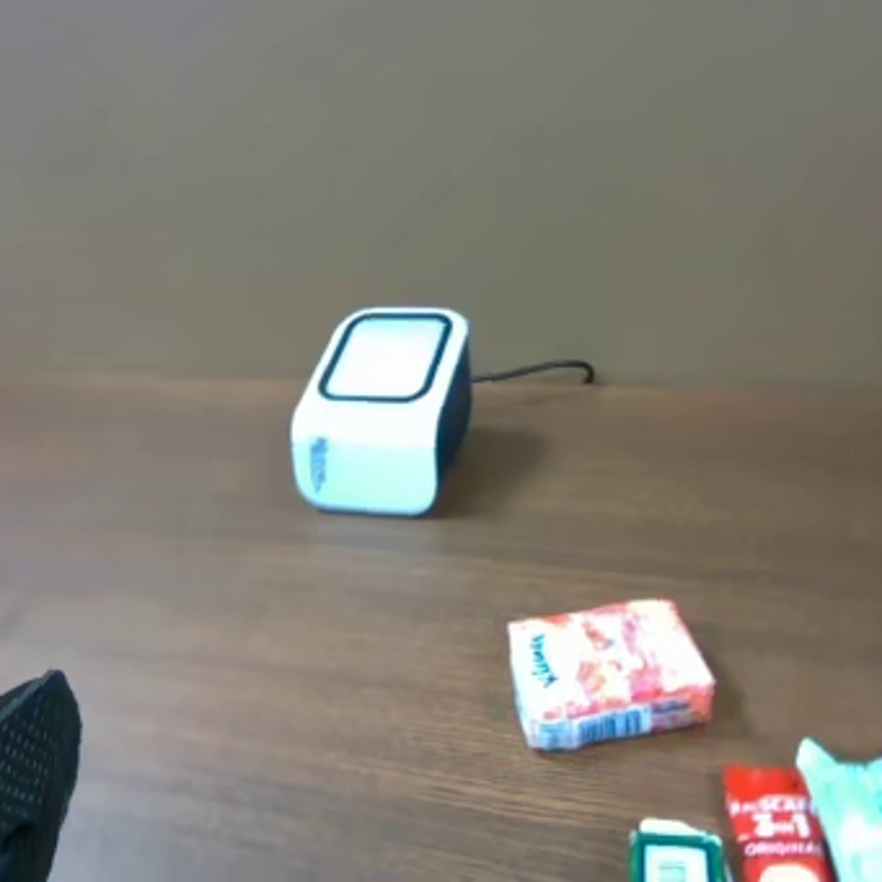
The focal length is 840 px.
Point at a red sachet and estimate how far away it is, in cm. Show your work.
Pixel: (777, 828)
Edge pixels: (735, 834), (816, 815)
Apparent size = sqrt((816 - 735)**2 + (834 - 815)**2) = 83 px
Real size ~ 2.8 cm
Depth = focal length * real size / apparent size = 840 * 2.8 / 83 = 28.3 cm
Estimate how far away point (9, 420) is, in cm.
67.4
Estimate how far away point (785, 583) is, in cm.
40.9
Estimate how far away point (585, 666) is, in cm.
33.3
